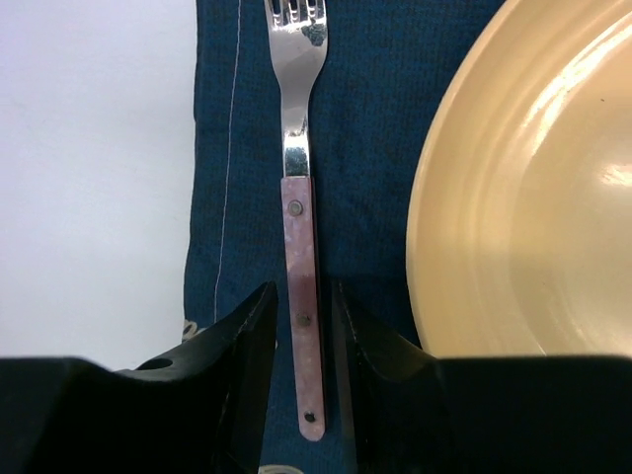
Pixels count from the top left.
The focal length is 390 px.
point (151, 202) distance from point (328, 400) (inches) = 4.8
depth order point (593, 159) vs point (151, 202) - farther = point (151, 202)
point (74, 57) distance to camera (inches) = 7.3
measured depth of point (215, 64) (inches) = 6.2
